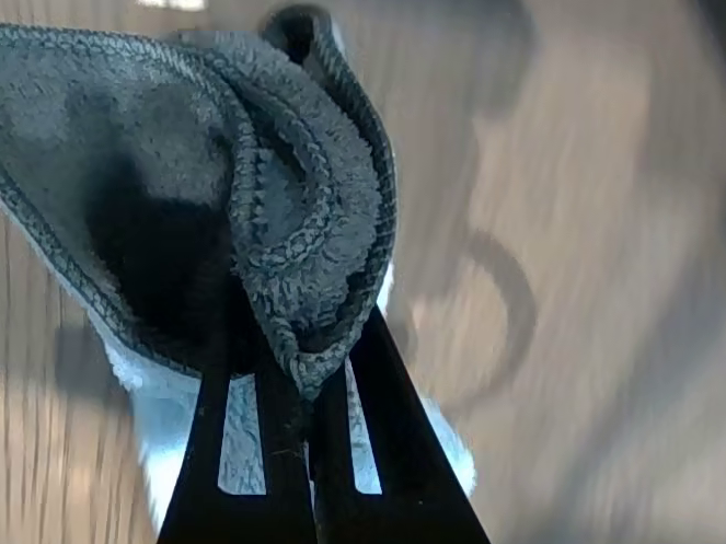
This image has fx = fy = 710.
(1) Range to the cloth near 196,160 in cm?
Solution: About 14.8 centimeters
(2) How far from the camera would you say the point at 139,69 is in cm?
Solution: About 14.2 centimeters
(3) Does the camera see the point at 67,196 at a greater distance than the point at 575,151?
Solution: No
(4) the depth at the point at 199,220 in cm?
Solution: About 14.9 centimeters
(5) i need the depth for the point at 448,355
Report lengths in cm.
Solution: About 24.2 centimeters
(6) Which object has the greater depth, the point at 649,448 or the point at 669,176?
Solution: The point at 649,448
